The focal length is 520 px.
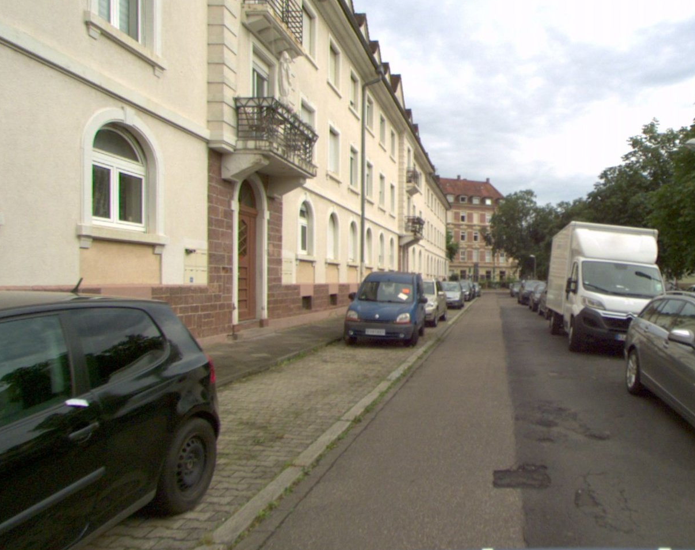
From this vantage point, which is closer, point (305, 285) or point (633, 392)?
point (633, 392)

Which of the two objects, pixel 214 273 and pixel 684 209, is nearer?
pixel 214 273

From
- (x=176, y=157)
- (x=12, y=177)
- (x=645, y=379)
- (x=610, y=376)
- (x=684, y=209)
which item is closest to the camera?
(x=645, y=379)

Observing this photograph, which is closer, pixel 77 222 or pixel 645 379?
pixel 645 379

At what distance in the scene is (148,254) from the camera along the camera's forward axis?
32.4 ft

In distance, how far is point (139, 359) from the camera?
383 centimetres

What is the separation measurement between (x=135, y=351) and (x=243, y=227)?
9.66 meters

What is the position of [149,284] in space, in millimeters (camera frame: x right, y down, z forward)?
(-3091, 174, 9981)

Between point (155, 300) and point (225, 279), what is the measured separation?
89.3 inches

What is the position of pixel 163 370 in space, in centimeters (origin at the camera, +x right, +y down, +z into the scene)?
(-116, 65, 397)

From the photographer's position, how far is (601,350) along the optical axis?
9394 mm

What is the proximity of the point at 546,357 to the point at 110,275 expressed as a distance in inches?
312

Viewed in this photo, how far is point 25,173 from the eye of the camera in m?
7.70

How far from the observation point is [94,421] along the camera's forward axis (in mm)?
3200

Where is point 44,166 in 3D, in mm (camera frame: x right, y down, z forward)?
(-3628, -1363, 7956)

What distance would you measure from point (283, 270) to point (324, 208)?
3.89m

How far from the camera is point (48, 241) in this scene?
26.3 ft

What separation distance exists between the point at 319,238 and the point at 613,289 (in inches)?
379

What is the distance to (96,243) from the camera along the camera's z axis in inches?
341

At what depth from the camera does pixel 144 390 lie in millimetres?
3677

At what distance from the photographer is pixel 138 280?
974cm

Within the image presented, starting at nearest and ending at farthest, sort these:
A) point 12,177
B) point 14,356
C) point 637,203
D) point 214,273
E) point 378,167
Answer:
point 14,356, point 12,177, point 214,273, point 637,203, point 378,167

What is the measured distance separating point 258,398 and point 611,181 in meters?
20.6
